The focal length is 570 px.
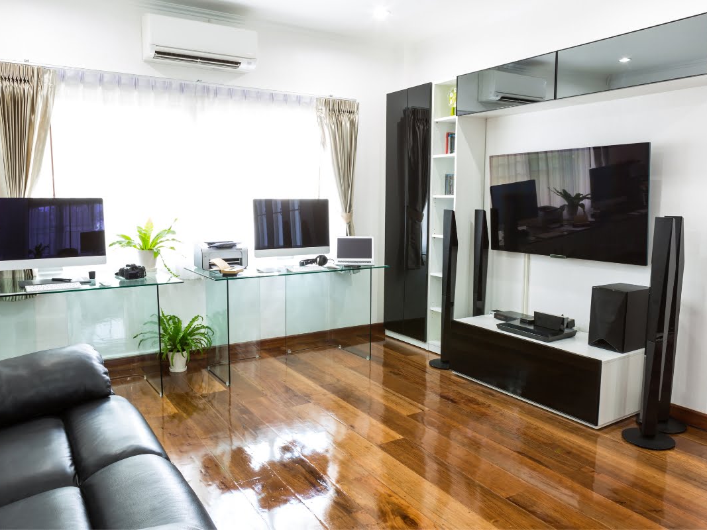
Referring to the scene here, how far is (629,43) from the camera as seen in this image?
10.1ft

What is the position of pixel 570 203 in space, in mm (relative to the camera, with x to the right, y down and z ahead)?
(1399, -395, 3678)

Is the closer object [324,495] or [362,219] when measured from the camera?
[324,495]

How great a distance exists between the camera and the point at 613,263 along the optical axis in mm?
3603

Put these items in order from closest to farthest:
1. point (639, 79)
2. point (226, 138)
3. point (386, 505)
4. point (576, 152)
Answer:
point (386, 505)
point (639, 79)
point (576, 152)
point (226, 138)

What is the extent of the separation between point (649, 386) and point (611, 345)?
14.3 inches

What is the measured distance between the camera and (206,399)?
3687 millimetres

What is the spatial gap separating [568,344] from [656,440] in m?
0.69

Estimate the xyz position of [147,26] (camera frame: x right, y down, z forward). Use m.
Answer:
(-1.41, -1.63, 3.92)

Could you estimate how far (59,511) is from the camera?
5.07 ft

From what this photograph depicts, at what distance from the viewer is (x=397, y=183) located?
4.99m

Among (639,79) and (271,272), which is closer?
(639,79)

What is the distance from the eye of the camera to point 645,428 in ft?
9.99

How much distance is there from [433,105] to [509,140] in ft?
2.24

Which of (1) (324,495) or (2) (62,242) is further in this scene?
(2) (62,242)

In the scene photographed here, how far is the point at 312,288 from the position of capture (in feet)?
15.4

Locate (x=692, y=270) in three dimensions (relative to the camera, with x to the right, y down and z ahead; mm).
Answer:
(1920, 32, 3236)

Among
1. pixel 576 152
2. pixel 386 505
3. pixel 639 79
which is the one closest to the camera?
pixel 386 505

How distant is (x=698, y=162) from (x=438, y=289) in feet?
7.11

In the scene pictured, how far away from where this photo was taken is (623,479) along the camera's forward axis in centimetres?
266

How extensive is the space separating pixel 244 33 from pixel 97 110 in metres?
1.19

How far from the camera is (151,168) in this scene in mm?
4238

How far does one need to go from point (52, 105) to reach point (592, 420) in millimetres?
3906
